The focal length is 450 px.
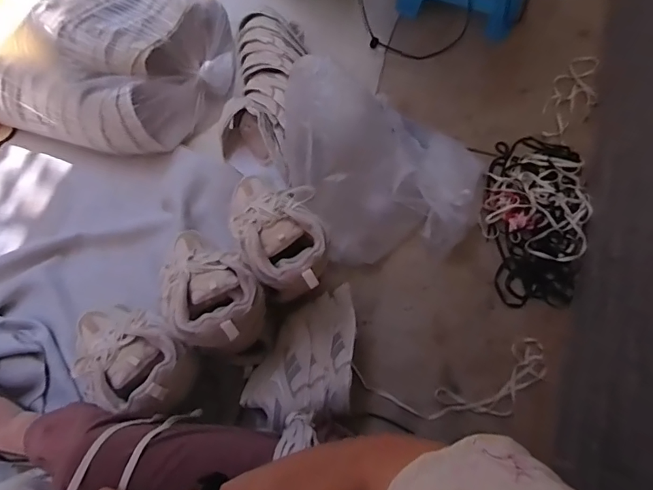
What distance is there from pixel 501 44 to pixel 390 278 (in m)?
0.75

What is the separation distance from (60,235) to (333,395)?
72.6 cm

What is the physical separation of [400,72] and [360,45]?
143 millimetres

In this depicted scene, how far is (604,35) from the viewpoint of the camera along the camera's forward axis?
1186mm

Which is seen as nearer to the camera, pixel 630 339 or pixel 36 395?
pixel 630 339

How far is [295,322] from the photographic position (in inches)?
33.69

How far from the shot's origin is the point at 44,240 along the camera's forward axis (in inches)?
39.50

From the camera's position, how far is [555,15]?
4.173 feet

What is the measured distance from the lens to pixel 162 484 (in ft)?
1.56

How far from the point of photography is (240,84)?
3.632 ft

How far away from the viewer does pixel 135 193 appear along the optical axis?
1.05 meters

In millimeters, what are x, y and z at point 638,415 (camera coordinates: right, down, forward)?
(454, 248, 651)

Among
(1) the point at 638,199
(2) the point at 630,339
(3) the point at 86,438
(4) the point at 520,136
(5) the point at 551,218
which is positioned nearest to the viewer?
(3) the point at 86,438

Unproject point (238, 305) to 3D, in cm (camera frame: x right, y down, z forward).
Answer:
(-12.8, 8.8, 65.1)

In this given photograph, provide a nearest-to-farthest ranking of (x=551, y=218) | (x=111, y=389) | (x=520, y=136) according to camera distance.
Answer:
(x=111, y=389) < (x=551, y=218) < (x=520, y=136)

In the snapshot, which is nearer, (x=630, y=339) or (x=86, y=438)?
(x=86, y=438)

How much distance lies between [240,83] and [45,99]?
1.417 feet

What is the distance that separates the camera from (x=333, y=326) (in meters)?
0.82

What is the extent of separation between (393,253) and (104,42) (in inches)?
29.97

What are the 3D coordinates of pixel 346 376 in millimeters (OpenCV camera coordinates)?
(35, 226, 767)

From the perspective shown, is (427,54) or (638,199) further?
(427,54)

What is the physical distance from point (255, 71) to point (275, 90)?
92 millimetres

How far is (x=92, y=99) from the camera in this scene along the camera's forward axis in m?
0.95
